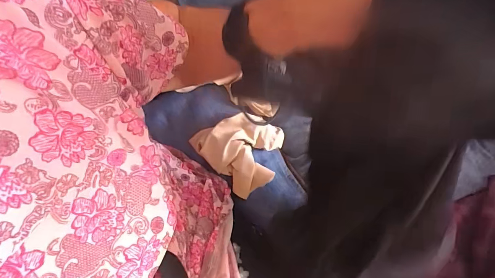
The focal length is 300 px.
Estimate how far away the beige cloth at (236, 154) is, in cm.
44.3
